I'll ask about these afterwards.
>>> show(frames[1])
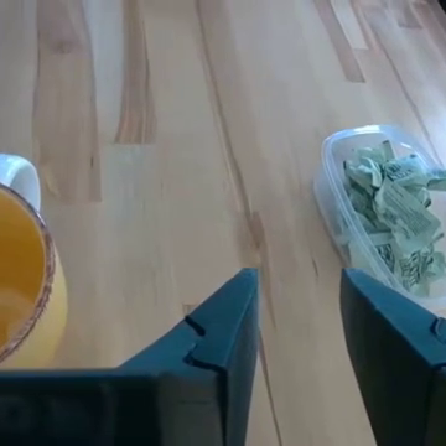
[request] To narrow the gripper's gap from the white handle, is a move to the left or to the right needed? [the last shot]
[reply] left
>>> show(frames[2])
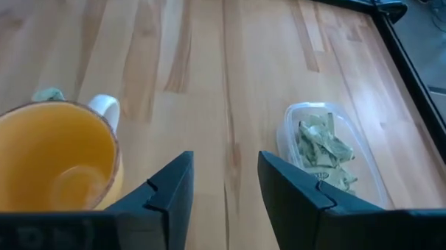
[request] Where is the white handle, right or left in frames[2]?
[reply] left
